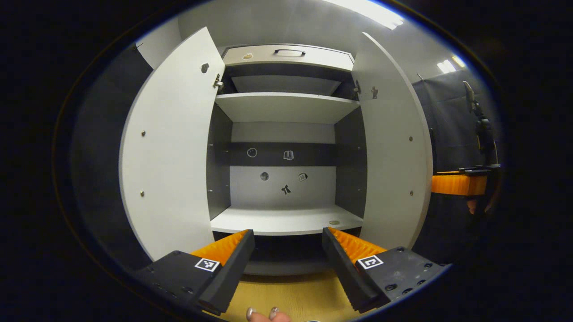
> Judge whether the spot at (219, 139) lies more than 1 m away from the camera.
No.
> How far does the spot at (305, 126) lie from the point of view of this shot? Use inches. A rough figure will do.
The depth is 26 in.
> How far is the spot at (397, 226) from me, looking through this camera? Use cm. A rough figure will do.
23 cm from the camera.
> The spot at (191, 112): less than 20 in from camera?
Yes.
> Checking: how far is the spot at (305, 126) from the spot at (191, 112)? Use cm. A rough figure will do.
About 52 cm, straight-line.
